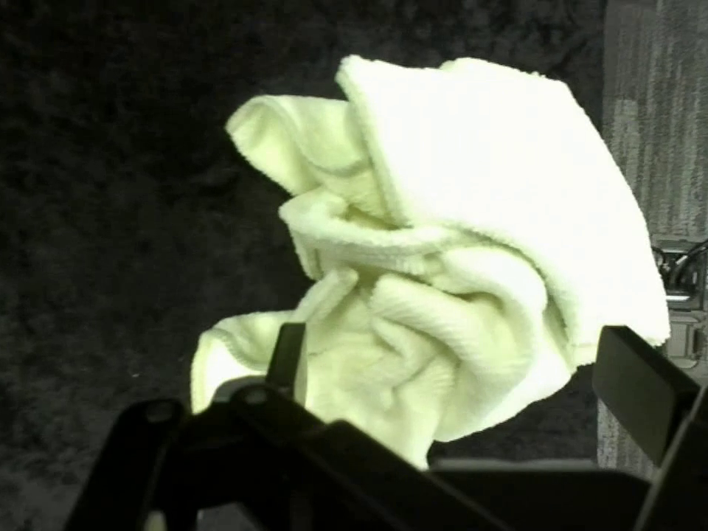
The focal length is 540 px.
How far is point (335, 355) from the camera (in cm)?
20.9
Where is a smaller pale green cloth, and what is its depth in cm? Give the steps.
Pixel: (488, 147)
Endpoints: (292, 241), (665, 295)
Size in pixels = √((665 - 292)² + (295 - 241)²) = 377 px
Actual size ≈ 14.5 cm
Distance = focal length × actual size / size in pixels = 540 × 14.5 / 377 = 20.8 cm
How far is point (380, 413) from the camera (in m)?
0.204
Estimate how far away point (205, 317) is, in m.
0.244
